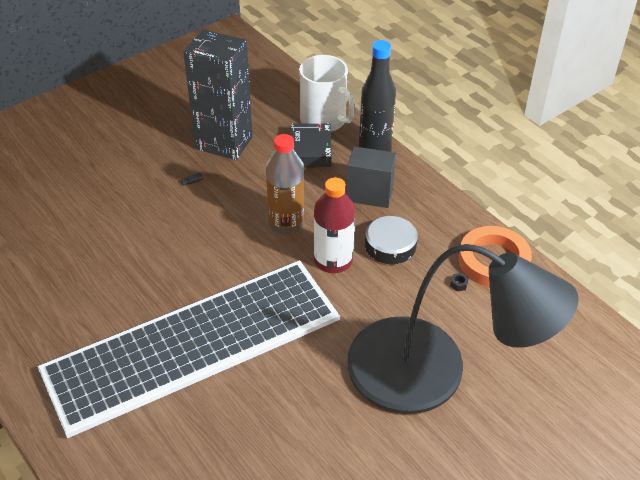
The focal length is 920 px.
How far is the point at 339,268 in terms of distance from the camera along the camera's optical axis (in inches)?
58.36

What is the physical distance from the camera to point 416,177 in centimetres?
164.6

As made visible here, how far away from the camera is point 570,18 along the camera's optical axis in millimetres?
2858

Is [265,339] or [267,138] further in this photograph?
[267,138]

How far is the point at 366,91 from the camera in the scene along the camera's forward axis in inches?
62.12

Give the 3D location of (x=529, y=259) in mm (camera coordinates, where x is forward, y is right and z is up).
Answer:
(1480, 336, -31)

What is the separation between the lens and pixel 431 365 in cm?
134.4

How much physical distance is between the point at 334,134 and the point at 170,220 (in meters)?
0.36

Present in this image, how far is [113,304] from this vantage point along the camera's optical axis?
4.730ft

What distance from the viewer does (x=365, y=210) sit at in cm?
158.8

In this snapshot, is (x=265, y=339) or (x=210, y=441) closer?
(x=210, y=441)

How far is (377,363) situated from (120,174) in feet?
2.00

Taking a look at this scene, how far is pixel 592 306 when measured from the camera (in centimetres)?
144.5

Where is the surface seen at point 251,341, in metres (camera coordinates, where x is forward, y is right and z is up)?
(1.377, -0.102, -0.152)

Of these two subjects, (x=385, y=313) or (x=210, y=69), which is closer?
(x=385, y=313)

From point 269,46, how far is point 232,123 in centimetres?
36.9

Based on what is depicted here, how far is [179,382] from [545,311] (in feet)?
1.74

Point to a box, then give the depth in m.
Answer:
(312,144), 1.664 m
